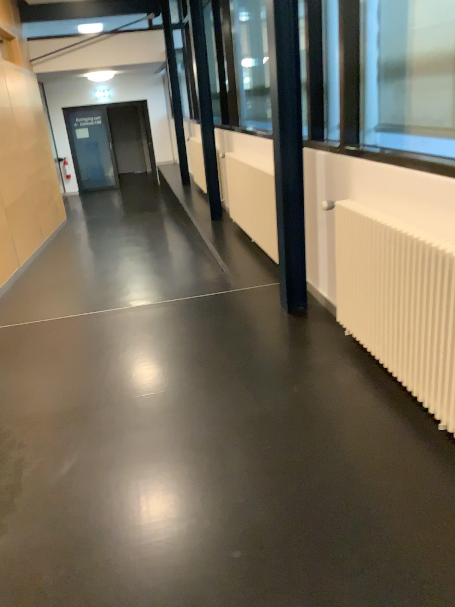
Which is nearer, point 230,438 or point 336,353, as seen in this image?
point 230,438

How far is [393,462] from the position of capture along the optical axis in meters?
2.02

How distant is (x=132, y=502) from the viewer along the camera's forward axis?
1.95 meters

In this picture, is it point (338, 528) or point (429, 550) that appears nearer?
point (429, 550)

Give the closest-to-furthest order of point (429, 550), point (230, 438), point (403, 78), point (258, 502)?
point (429, 550), point (258, 502), point (230, 438), point (403, 78)

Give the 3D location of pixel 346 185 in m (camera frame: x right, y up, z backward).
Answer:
(0.70, 0.66, -2.96)

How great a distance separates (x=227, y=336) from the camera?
323 centimetres

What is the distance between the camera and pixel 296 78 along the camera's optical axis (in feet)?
10.3

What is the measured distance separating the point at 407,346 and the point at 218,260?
8.29ft

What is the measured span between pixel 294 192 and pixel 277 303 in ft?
2.71

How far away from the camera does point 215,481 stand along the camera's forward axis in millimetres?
2016

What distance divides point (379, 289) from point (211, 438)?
3.64ft

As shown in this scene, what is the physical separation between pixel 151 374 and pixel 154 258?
2.21 metres

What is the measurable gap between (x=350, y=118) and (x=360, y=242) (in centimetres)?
76

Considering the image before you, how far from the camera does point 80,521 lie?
188 cm

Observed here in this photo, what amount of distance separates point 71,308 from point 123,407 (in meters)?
1.62

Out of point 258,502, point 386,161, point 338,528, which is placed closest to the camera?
point 338,528

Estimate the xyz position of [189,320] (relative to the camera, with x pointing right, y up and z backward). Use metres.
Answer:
(-0.26, -0.16, -3.52)

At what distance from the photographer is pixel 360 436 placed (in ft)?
7.17

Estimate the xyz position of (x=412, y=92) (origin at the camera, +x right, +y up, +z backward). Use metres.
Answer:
(0.94, 1.03, -2.53)

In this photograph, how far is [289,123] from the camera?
10.3 feet

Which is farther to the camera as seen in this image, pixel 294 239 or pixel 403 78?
pixel 294 239

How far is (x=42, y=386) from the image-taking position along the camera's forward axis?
2.84 m
